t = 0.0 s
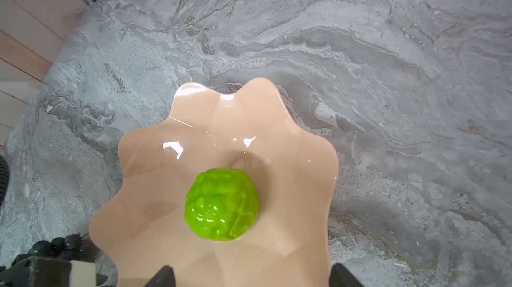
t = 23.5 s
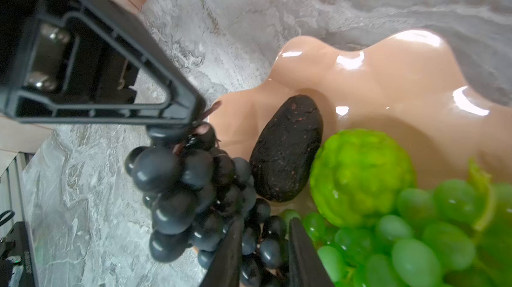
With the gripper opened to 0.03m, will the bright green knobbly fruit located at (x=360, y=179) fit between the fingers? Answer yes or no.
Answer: No
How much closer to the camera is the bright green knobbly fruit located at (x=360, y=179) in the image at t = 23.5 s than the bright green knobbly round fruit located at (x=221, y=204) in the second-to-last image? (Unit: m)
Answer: 0.046m
